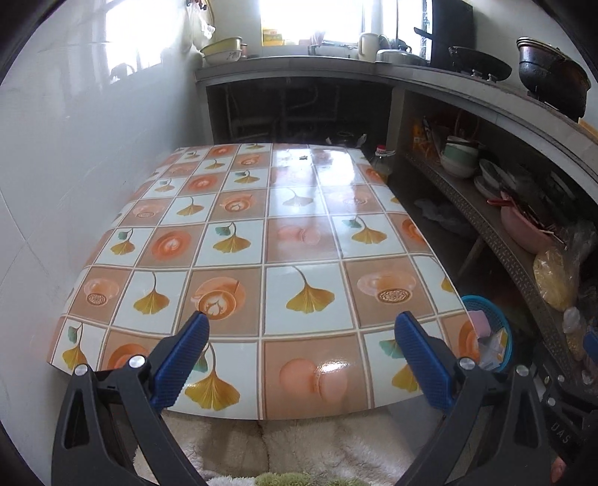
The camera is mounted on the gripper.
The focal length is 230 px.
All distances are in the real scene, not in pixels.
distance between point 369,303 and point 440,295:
97 mm
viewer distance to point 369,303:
239 mm
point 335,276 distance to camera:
270 mm
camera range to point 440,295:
240 mm
